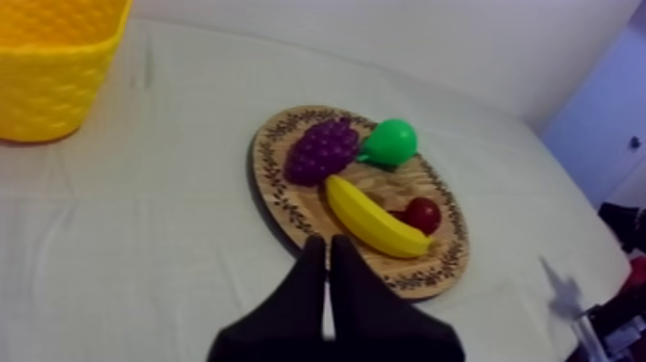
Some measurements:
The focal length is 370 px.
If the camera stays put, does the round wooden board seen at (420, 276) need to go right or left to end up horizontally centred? left
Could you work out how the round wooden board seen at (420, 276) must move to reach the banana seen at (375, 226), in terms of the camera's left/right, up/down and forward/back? 5.4 cm left, 5.9 cm up and 1.0 cm back
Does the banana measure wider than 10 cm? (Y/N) N
